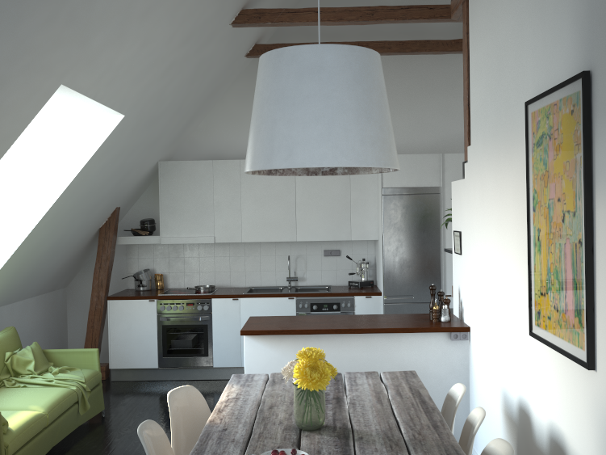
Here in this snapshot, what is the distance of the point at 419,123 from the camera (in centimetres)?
824

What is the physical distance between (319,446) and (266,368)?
2.31 m

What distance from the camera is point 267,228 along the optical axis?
7.85 metres

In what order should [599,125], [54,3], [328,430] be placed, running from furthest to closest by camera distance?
[54,3] > [328,430] > [599,125]

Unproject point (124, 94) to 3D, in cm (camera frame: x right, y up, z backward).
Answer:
(-136, 101, -549)

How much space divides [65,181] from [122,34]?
1.68 m

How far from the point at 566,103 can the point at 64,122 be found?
4.19 m

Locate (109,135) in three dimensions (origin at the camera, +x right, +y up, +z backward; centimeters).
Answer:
(-158, 75, -585)

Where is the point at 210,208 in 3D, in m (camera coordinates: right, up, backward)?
(-1.02, 0.21, -7.86)

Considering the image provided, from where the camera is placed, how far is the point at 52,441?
522cm

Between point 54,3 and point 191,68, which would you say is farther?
point 191,68

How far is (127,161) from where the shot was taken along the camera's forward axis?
6849 mm

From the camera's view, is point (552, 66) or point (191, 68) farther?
point (191, 68)

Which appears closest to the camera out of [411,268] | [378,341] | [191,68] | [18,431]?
[18,431]

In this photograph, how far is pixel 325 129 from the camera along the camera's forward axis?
9.45 feet

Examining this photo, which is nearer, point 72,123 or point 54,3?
point 54,3

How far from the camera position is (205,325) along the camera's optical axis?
7602 mm

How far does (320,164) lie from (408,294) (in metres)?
4.85

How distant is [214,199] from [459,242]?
10.6 feet

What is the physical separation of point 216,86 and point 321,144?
5.09 meters

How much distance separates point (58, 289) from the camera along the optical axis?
812 cm

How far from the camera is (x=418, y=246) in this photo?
7494mm

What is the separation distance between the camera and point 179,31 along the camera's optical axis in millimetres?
5540
